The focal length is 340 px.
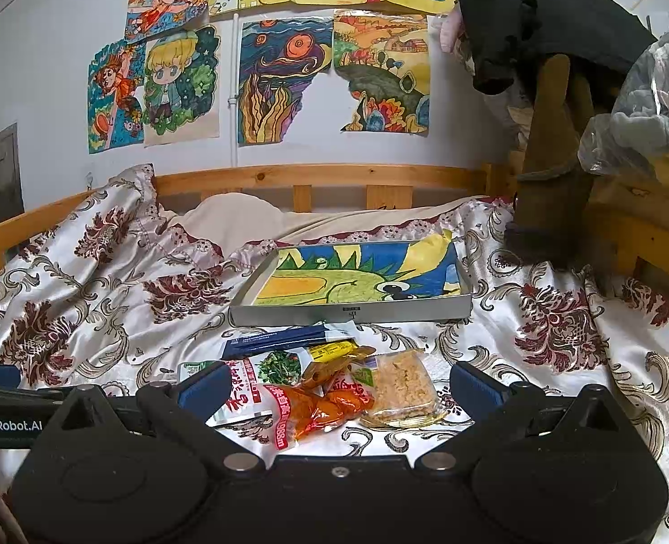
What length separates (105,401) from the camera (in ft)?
0.222

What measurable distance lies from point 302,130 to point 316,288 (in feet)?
1.577

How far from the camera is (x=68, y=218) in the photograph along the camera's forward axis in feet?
1.672

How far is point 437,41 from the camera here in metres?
0.725

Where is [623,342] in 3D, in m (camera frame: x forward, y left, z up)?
(0.260, -0.313, -0.073)

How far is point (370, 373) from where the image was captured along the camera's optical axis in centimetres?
32.2

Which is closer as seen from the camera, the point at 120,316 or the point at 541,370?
the point at 541,370

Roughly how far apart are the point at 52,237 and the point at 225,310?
0.365m

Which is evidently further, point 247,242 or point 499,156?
point 499,156

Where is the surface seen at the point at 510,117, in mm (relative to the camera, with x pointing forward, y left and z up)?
(580, -362, 324)

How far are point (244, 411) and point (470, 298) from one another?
310 millimetres

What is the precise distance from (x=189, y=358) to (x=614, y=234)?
25.37 inches

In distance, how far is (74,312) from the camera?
42.9cm

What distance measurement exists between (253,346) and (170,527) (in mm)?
364

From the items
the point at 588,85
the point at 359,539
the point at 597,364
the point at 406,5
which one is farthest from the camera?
the point at 406,5

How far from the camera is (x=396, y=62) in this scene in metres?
0.758

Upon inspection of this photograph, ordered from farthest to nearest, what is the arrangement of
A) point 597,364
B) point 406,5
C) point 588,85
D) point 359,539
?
point 406,5 > point 588,85 > point 597,364 > point 359,539

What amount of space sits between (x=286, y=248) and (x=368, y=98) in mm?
458

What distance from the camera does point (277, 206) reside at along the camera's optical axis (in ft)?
2.773

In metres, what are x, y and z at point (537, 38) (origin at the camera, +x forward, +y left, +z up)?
(0.376, -0.326, 0.385)

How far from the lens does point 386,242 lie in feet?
2.153

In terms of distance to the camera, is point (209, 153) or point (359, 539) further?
point (209, 153)

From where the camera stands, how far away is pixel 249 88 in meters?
0.792
